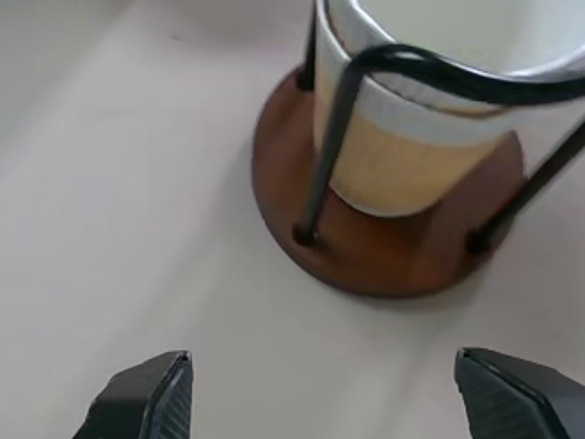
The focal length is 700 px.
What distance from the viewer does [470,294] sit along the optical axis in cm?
26.5

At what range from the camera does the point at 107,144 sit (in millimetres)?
279

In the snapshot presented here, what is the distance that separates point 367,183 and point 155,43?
121mm

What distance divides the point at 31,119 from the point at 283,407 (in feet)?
0.49

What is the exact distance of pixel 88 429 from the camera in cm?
7.2

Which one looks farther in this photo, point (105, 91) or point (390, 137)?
point (105, 91)

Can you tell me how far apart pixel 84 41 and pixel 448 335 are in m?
0.19

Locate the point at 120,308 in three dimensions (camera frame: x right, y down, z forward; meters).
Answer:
(-0.063, 0.033, 0.253)

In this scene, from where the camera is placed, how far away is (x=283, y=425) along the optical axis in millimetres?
240

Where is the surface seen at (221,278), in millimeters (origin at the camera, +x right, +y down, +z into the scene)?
(-27, 22, 262)

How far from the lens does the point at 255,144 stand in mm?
274

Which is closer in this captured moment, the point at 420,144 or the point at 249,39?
the point at 420,144

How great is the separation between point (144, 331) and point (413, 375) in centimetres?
9.9

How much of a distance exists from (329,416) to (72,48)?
0.18 meters

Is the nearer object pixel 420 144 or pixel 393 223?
pixel 420 144

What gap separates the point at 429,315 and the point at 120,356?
114mm

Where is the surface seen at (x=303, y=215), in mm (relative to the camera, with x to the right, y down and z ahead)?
(3, -1, 239)

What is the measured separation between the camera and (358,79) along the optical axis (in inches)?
6.59

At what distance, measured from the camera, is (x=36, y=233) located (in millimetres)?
261

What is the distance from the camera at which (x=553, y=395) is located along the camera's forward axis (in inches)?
3.06

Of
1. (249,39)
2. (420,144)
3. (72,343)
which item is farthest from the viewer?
(249,39)

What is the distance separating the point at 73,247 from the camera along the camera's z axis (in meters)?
0.26

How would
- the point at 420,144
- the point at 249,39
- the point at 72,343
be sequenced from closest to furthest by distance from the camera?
the point at 420,144 < the point at 72,343 < the point at 249,39
